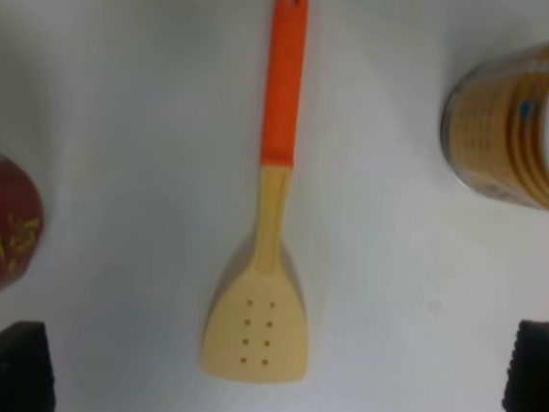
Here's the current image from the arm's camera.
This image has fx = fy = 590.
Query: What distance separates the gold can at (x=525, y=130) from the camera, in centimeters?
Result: 17.9 cm.
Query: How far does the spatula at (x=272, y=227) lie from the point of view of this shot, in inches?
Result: Roughly 9.7 in.
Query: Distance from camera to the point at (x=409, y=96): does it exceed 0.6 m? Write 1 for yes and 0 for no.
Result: 0
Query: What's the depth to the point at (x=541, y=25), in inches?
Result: The camera is 9.6 in from the point at (x=541, y=25).
